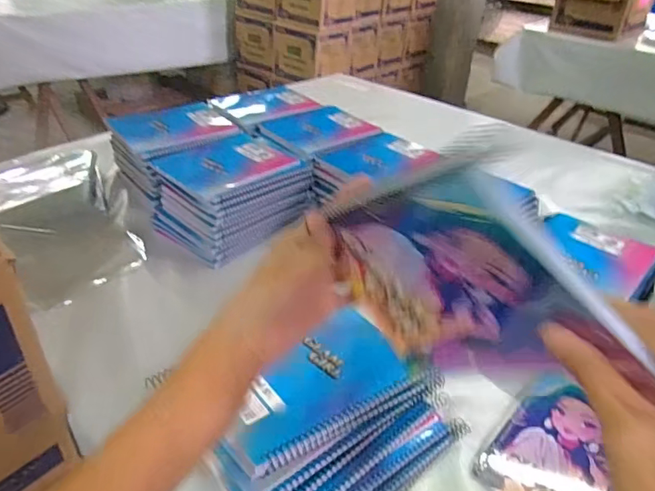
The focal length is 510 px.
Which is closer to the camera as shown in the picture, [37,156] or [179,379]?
[179,379]

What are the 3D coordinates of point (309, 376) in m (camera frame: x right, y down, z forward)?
(-0.018, 0.128, 0.496)

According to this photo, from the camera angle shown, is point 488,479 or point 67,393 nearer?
point 488,479

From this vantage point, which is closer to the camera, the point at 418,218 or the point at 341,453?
the point at 418,218

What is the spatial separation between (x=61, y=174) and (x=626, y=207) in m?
1.12

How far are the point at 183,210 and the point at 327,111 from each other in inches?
16.70

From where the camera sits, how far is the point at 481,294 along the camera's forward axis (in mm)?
288

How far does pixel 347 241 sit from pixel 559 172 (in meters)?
0.92

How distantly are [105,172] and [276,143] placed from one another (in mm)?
362

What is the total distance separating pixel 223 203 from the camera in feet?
2.51

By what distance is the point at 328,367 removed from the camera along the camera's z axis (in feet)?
1.66

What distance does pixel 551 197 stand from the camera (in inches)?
42.20

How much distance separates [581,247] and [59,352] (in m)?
0.70

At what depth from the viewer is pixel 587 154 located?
121.4 centimetres

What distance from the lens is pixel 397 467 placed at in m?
0.51

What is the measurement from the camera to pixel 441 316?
33.4 centimetres

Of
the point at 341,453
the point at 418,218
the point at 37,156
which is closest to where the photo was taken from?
the point at 418,218

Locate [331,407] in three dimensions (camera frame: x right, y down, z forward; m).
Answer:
(0.004, 0.148, 0.460)

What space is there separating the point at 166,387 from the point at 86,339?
1.286 feet

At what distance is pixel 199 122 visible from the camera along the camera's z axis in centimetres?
99.0

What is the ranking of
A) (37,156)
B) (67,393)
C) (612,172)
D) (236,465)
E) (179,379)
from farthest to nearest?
(612,172)
(37,156)
(67,393)
(236,465)
(179,379)

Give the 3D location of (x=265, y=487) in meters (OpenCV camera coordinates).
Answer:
(-0.051, 0.199, 0.414)

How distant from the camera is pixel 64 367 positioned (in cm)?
61.2
